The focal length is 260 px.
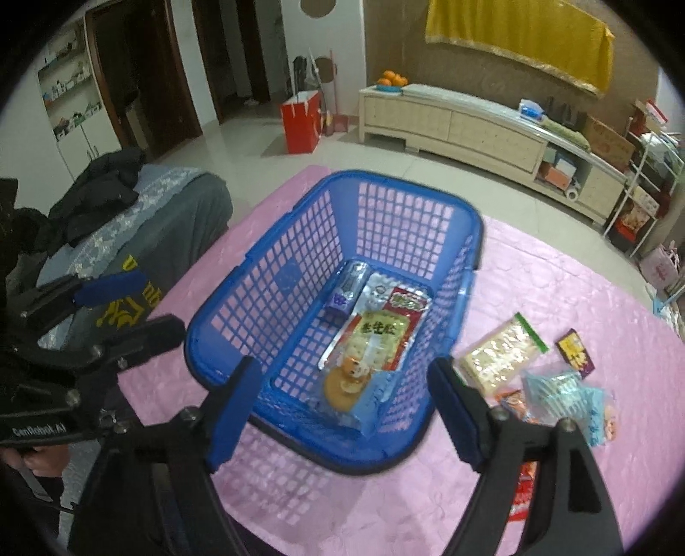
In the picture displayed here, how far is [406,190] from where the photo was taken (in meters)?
0.251

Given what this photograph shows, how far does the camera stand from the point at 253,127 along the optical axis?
1858 millimetres

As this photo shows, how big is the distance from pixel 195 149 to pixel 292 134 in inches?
45.84

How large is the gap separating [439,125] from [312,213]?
131.5 cm

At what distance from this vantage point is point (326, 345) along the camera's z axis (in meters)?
0.280

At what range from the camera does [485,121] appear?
3.216 feet

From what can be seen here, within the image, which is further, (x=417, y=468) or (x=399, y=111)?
(x=399, y=111)

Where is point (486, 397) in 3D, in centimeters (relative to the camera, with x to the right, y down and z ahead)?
(14.7, 11.1, 22.7)

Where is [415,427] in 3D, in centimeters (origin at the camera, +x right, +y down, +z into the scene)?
(3.8, 7.3, 12.1)

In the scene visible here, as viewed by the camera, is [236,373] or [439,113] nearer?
[236,373]

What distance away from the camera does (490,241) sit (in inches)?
14.22

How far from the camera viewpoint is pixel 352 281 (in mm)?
307

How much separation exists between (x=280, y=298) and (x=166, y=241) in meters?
0.439

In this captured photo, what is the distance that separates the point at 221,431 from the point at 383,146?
1653 millimetres

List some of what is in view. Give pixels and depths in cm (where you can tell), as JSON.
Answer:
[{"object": "light-blue bag", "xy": [565, 398]}, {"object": "orange-red wrapper", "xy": [514, 402], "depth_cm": 20.8}, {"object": "red-and-silver cracker pack", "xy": [377, 334], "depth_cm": 27.1}, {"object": "clear-wrapped round biscuit", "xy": [343, 389]}, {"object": "small dark purple-and-yellow packet", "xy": [576, 353]}, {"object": "small purple pack", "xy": [343, 299], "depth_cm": 29.3}]

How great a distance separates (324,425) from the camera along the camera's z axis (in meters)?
0.208

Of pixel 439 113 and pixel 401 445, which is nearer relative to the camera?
pixel 401 445

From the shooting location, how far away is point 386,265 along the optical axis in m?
0.334
